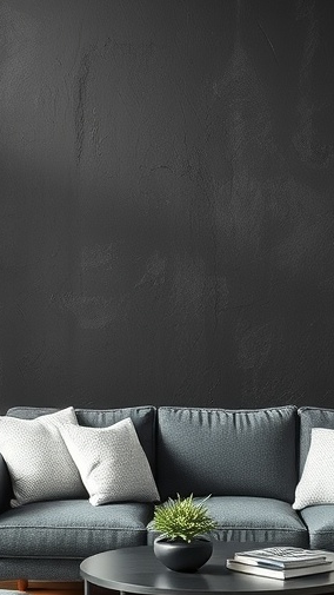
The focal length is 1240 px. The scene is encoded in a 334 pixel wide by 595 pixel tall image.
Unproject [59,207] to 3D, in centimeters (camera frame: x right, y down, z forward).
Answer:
(-52, -43, 602)

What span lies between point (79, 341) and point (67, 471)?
0.86 meters

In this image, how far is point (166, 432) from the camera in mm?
5607

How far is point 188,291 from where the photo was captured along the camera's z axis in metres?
5.97

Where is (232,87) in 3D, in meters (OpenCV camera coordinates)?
(0.32, -1.01, 6.01)

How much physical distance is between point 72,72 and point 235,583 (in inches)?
117

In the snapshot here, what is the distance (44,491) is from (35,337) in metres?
0.97

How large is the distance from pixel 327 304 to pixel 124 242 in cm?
102

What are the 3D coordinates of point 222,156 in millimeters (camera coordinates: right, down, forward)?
(269, -680, 5995)

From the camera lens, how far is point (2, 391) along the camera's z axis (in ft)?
19.6

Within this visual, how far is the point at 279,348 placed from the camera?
5941mm

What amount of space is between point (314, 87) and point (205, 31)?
0.59 meters

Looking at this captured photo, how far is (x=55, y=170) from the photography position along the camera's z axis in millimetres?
6026

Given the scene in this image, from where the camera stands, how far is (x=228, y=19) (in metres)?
6.02

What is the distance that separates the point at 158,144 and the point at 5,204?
0.80 meters

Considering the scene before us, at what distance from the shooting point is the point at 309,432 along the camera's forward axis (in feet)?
18.2

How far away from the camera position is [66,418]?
547 cm

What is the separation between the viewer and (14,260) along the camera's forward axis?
19.7 ft

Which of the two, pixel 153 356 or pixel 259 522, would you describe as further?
pixel 153 356

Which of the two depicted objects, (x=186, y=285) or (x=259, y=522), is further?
(x=186, y=285)

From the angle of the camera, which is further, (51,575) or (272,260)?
(272,260)
